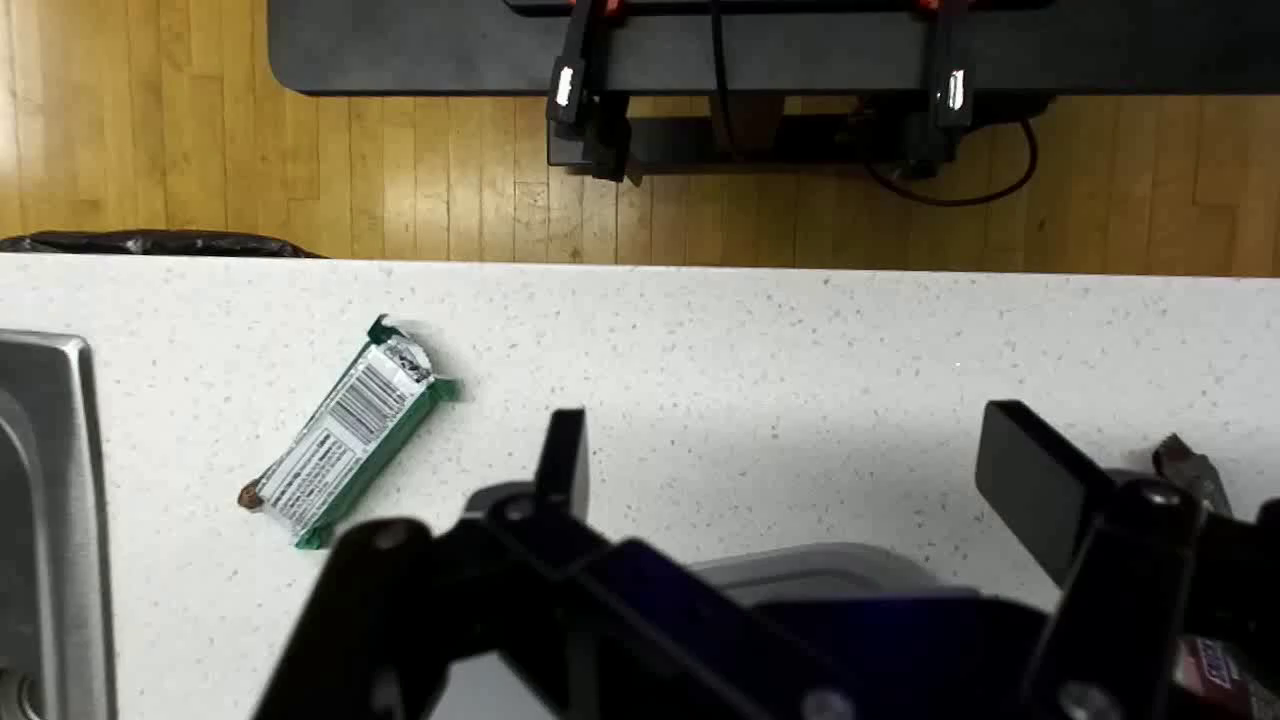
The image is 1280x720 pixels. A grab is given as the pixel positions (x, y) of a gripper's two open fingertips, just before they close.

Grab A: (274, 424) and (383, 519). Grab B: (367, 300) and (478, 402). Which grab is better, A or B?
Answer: A

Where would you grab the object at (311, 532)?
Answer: [[310, 401], [398, 482]]

